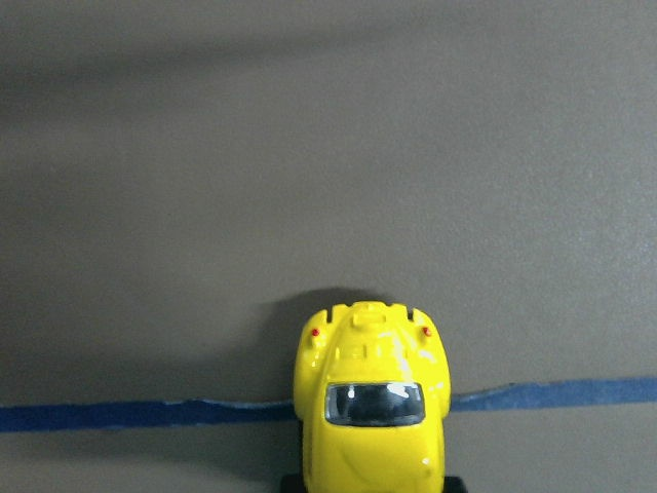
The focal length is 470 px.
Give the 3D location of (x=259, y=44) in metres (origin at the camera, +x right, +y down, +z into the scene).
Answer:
(-0.022, -0.064, 0.151)

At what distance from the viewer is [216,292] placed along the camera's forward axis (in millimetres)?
164

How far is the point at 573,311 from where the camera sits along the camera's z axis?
161 mm

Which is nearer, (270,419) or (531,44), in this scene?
(531,44)

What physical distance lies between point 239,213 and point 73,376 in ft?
0.278

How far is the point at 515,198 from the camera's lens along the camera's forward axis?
0.156m

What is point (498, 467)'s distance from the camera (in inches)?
6.70

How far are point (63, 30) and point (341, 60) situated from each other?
90 mm

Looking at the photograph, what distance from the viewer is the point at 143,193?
15.9cm

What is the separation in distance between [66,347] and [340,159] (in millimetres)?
117

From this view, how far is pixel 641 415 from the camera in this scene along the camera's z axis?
166 mm

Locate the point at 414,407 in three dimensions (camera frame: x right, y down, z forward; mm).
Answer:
(22, 42, 123)

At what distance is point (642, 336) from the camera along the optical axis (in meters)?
0.162

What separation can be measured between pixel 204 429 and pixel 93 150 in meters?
0.104

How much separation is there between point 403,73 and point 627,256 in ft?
0.315

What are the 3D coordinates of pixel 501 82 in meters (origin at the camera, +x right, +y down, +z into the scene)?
(0.055, -0.052, 0.151)

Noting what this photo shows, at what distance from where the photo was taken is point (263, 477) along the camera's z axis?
0.173 m

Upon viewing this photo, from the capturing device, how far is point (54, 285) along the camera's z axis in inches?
6.48

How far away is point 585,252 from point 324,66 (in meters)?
0.106
